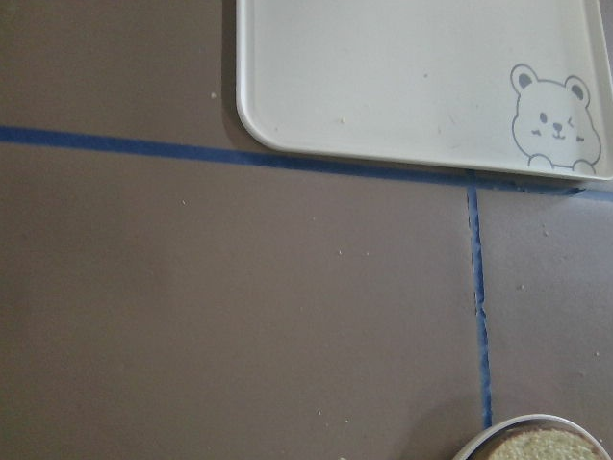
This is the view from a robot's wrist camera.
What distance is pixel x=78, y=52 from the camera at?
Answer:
273 millimeters.
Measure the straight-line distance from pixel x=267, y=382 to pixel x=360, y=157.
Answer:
169 millimeters.
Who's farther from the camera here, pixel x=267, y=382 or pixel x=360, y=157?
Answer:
Pixel x=360, y=157.
